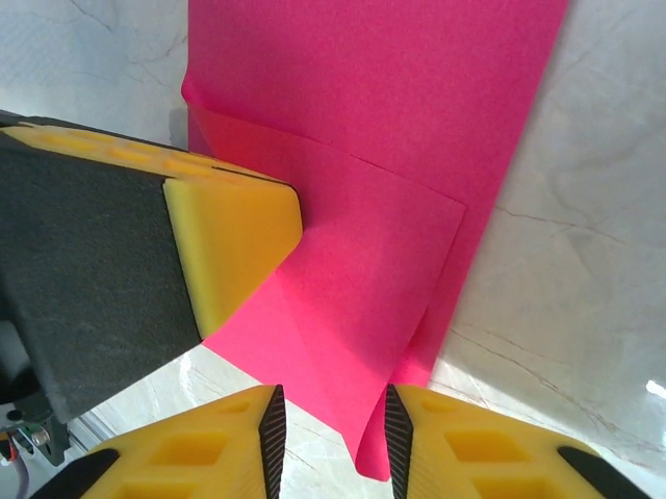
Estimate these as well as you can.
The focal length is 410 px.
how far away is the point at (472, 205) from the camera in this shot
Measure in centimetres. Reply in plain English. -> The point at (472, 205) lies at roughly 8.8 centimetres from the camera.
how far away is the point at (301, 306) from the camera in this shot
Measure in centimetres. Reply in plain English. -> The point at (301, 306) lies at roughly 12.5 centimetres from the camera.
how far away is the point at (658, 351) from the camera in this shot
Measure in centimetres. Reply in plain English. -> The point at (658, 351) lies at roughly 7.8 centimetres from the camera.
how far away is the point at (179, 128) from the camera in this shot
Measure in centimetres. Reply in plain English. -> The point at (179, 128) lies at roughly 12.9 centimetres from the camera.
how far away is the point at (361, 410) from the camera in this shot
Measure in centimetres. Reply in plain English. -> The point at (361, 410) lies at roughly 12.5 centimetres from the camera.
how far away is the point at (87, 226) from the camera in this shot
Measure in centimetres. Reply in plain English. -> The point at (87, 226) lies at roughly 7.2 centimetres from the camera.
